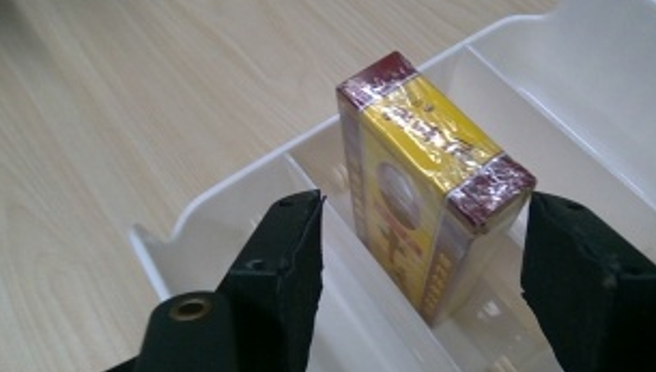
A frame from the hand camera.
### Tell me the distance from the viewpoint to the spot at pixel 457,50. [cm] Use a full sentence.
Measured from the camera, the spot at pixel 457,50 is 23.7 centimetres away.

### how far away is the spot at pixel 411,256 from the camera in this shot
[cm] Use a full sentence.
The spot at pixel 411,256 appears at a camera distance of 17.3 centimetres.

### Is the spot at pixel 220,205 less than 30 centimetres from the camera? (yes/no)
yes

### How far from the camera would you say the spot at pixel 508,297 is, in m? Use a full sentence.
The spot at pixel 508,297 lies at roughly 0.223 metres from the camera.

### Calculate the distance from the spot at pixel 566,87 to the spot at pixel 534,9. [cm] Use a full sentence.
The Euclidean distance from the spot at pixel 566,87 to the spot at pixel 534,9 measures 9.7 centimetres.

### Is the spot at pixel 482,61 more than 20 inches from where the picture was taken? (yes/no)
no

